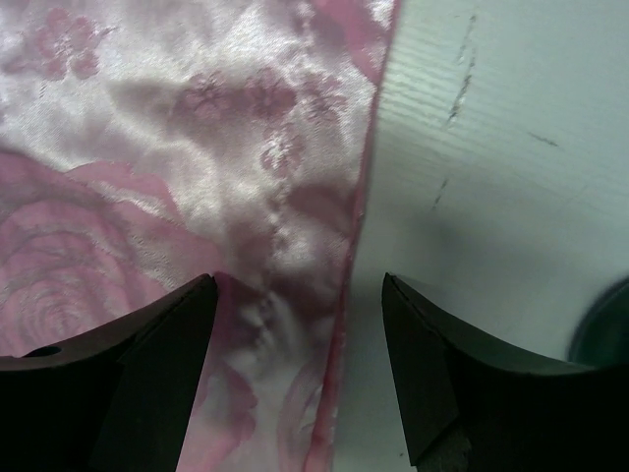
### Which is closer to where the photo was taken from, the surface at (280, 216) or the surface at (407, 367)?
surface at (407, 367)

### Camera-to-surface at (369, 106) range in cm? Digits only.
12.9

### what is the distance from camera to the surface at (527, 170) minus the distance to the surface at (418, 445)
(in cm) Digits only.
2.6

